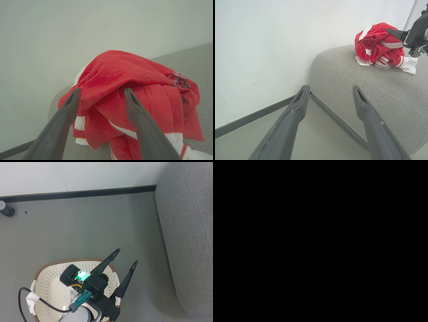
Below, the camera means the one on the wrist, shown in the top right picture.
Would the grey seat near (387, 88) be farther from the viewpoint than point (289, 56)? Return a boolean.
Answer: false
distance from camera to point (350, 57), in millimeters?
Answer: 484mm
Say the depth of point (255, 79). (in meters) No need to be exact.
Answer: 0.48m
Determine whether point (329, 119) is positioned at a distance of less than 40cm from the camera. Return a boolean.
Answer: false
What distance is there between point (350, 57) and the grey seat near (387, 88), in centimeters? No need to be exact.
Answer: 21cm
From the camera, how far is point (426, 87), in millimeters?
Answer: 349mm
